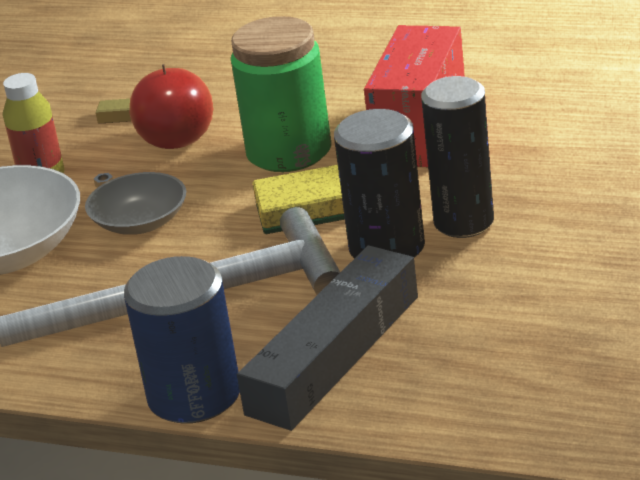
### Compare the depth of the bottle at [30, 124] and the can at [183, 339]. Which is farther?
The bottle

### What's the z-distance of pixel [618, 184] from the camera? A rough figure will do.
1.5 metres

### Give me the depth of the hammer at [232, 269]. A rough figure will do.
1.5 metres

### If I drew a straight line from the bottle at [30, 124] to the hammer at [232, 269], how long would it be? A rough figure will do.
0.3 metres

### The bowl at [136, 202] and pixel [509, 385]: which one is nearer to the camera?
Pixel [509, 385]

